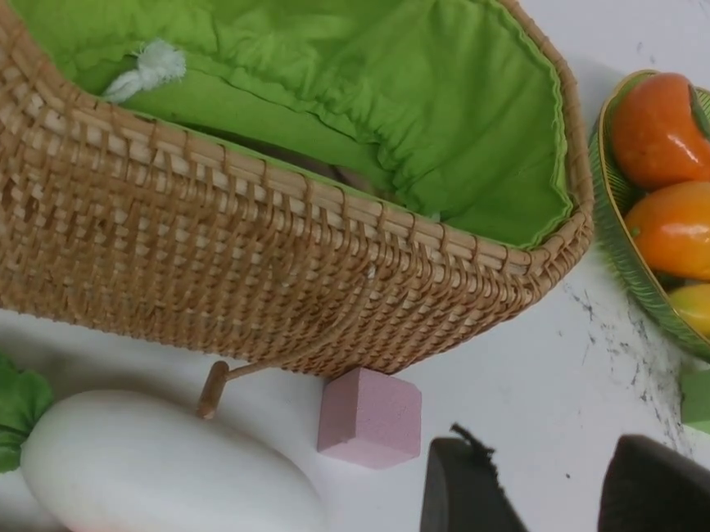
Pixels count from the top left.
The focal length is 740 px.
1. how far the pink cube at (372,417) from the white radish at (171,484)
(in inches)
4.4 inches
2. Would you say the pink cube is wider than 4 inches? Yes or no?
no
3. Where along the depth axis is the pink cube, counting from the camera in inches?
13.5 inches
